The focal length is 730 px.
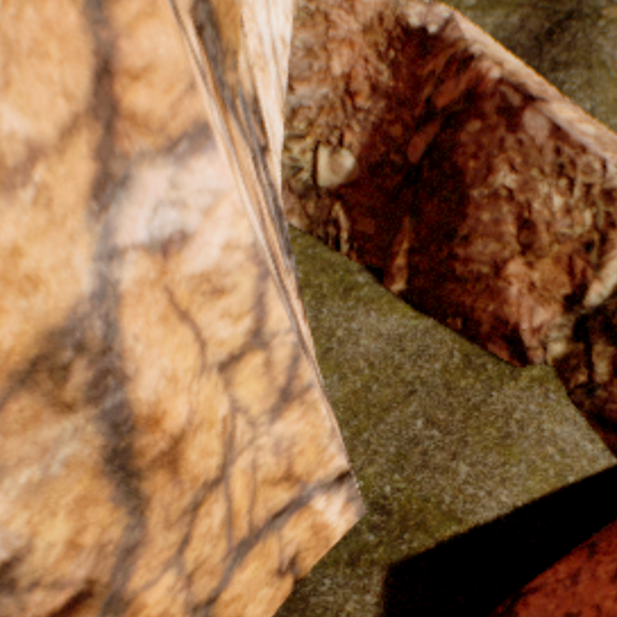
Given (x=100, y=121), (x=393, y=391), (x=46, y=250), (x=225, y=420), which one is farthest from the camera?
(x=393, y=391)

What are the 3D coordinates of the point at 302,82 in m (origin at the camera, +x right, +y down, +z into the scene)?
(0.04, -3.70, 13.89)

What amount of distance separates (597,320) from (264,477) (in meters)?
5.17

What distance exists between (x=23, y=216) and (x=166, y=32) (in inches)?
59.1

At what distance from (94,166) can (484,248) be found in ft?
22.4

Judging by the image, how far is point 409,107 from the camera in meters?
13.0

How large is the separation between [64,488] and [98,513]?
0.41m

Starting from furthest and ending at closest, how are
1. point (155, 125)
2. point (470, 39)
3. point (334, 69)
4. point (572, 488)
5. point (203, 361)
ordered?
point (334, 69) → point (470, 39) → point (572, 488) → point (203, 361) → point (155, 125)

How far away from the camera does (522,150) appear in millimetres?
10572

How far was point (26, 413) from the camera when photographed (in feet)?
14.2

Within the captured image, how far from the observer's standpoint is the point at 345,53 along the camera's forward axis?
1401 cm

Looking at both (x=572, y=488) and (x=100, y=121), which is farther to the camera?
(x=572, y=488)

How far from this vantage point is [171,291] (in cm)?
535

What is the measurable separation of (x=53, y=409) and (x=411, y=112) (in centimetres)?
977

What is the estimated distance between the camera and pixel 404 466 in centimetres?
882

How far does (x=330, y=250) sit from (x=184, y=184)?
22.4 feet

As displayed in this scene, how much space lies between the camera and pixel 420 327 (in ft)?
34.4

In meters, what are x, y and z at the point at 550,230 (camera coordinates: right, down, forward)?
(3.36, -1.02, 10.06)

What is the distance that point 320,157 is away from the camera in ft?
42.7

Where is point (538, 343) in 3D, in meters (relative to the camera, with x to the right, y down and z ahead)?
(3.12, 0.49, 9.56)

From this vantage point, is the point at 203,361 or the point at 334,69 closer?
the point at 203,361

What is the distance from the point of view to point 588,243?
9.84m

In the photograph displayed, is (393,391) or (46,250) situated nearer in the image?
(46,250)
